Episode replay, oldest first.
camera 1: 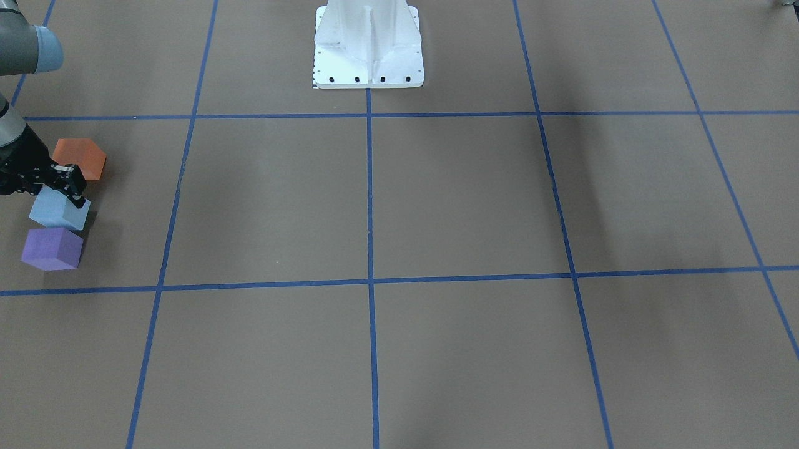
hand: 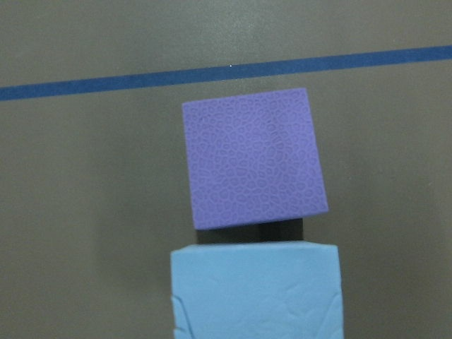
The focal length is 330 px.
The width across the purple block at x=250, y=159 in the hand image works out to six centimetres.
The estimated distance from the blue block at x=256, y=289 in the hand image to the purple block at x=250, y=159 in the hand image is six centimetres.
